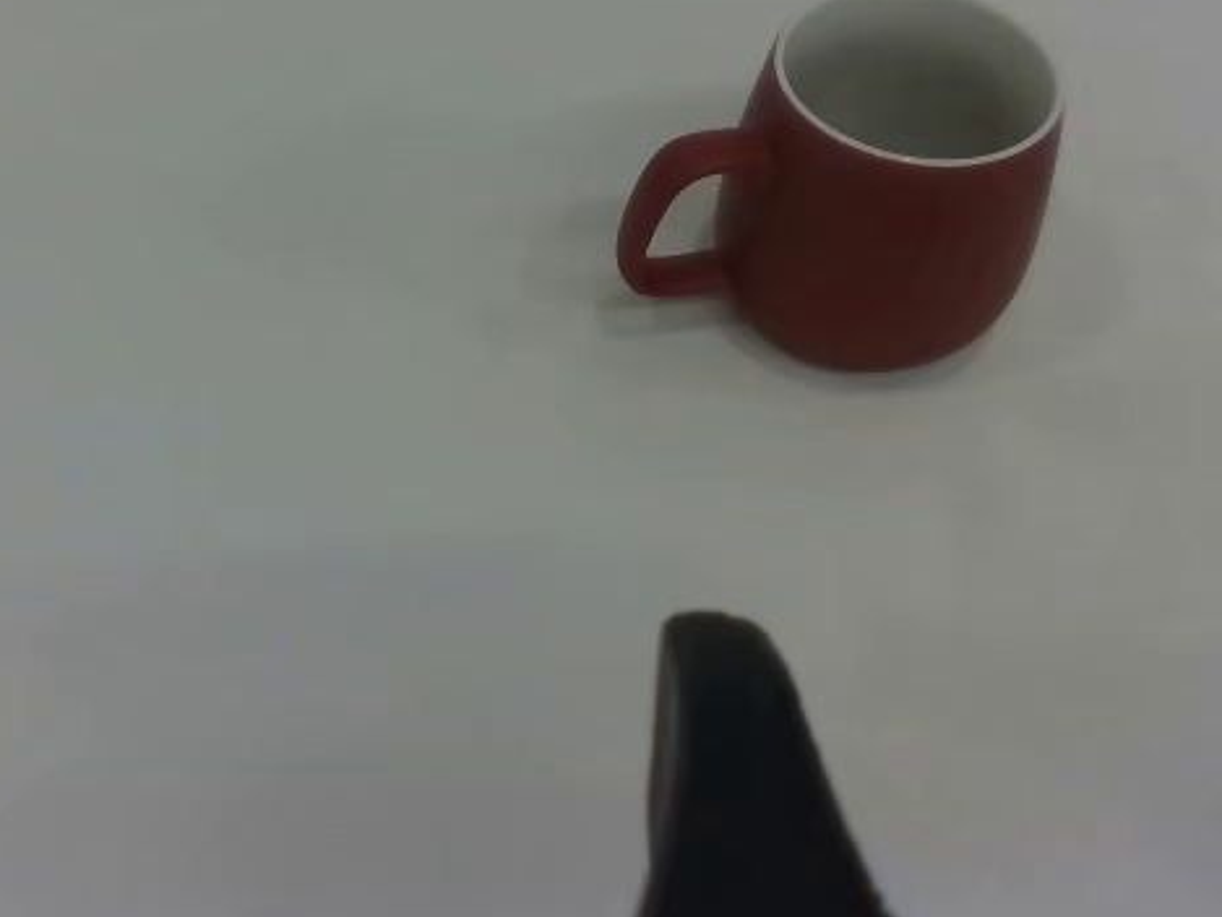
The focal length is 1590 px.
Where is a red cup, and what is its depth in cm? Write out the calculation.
Pixel: (884, 165)
Edge pixels: (744, 122), (1035, 238)
Size in the image = sqrt((1035 - 744)^2 + (238 - 122)^2) = 313 px
Actual size: about 8.8 cm
Distance = focal length * actual size / size in the image = 1590 * 8.8 / 313 = 44.7 cm
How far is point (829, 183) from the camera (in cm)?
44.4
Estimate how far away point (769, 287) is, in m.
0.485
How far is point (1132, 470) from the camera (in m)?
0.468
